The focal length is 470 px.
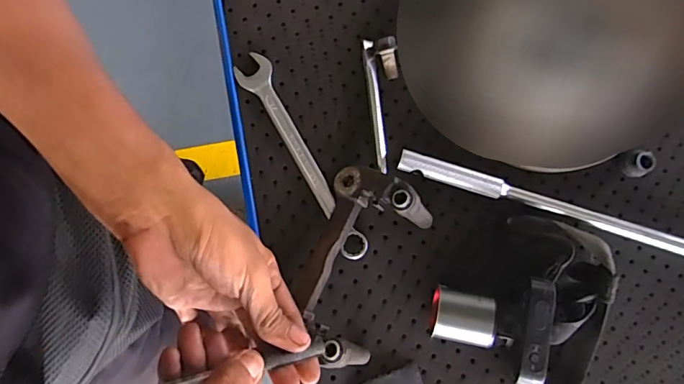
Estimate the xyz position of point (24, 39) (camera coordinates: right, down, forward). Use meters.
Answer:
(-0.192, -0.092, 0.285)

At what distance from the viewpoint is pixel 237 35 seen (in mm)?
437

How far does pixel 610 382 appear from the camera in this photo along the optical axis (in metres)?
0.434

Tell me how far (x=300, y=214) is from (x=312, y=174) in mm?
38

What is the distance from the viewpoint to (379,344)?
1.377 ft

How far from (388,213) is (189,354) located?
0.693 ft

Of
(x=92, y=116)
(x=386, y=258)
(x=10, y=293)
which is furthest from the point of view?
(x=386, y=258)

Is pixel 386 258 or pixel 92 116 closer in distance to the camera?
pixel 92 116

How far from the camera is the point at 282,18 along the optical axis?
442 mm

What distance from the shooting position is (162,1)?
245.7 centimetres

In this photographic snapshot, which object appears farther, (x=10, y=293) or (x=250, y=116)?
(x=250, y=116)

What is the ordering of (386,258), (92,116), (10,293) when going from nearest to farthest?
1. (92,116)
2. (10,293)
3. (386,258)

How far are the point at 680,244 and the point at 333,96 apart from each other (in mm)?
355

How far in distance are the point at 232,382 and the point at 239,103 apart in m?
0.251

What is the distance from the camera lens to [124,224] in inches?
11.54

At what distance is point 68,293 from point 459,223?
1.106 ft

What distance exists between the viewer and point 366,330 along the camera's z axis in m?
0.420

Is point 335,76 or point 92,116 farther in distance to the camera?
point 335,76

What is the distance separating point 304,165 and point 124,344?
23.4 centimetres

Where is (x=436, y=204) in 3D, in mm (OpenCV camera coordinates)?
(88, 12, 435)

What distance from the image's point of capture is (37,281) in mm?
346

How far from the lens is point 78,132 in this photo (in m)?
0.285

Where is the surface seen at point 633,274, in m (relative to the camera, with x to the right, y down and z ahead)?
(0.279, 0.079, 0.450)
